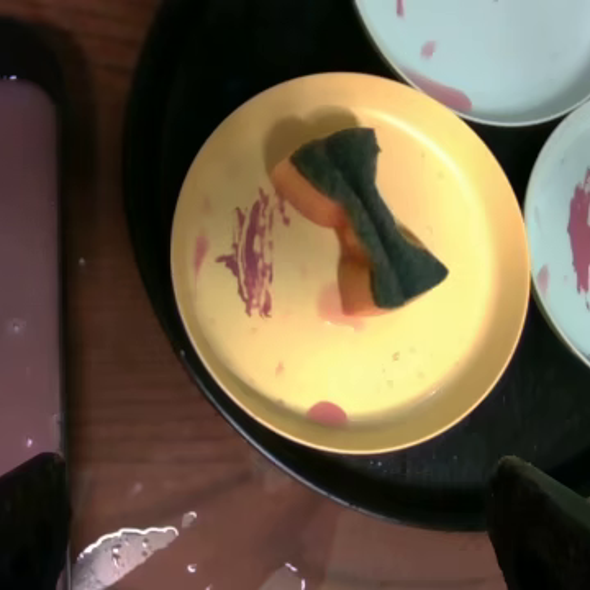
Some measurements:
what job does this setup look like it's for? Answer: It looks like washing dirty plates with a sponge.
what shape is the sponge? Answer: bow-tie, pinched in the middle
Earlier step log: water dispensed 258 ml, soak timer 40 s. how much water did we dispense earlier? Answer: We dispensed 258 ml of water.
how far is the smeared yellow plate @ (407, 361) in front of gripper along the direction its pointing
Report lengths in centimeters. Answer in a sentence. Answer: The approach-axis offset between the TCP and the smeared yellow plate @ (407, 361) is 15.9 cm.
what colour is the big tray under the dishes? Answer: black
